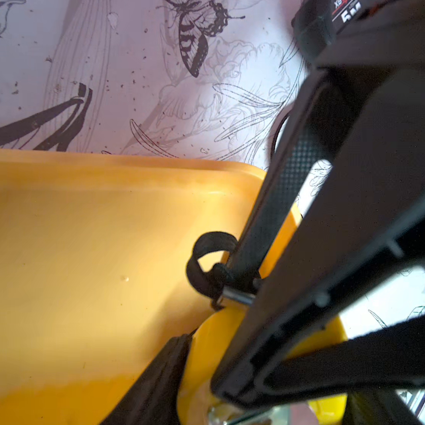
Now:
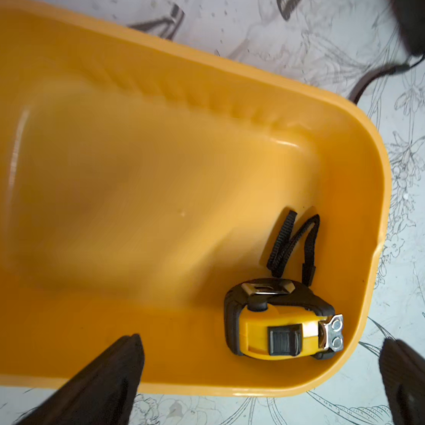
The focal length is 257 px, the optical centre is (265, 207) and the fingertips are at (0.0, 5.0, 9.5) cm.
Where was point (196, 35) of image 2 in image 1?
[107, 108]
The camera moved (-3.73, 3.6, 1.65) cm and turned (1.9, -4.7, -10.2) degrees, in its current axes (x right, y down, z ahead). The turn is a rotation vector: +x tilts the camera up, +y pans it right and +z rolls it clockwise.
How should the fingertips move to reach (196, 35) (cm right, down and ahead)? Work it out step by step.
In image 1: (107, 108)
Lens distortion: small, but non-square pixels can throw off triangulation
Depth ≈ 18.4 cm
Right of the camera ≈ -4.9 cm
Down from the camera ≈ -11.5 cm
Offset = (right, down, depth) - fingertips = (-4.9, -11.5, 18.4) - (0.0, 5.0, 9.5) = (-4.9, -16.5, 8.9) cm
Is that point where the fingertips would close? no
